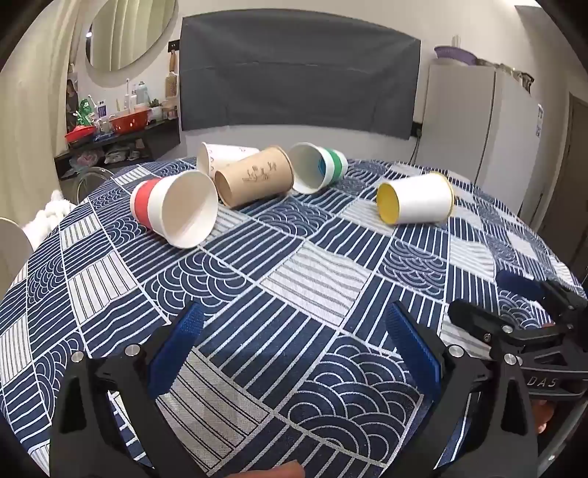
lens-to-point at 449,156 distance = 81.6 cm
the point at 390,318 distance from viewpoint = 10.5 cm
depth of the point at 209,353 = 12.5 cm
camera distance difference the point at 195,331 vs the point at 455,389 = 5.2 cm
camera distance difference the point at 469,126 vs the point at 286,290 = 46.7 cm
Euclidean the point at 469,126–the point at 286,290 = 102.2 cm
Euclidean distance the point at 195,331 to the point at 209,353 = 4.1 cm
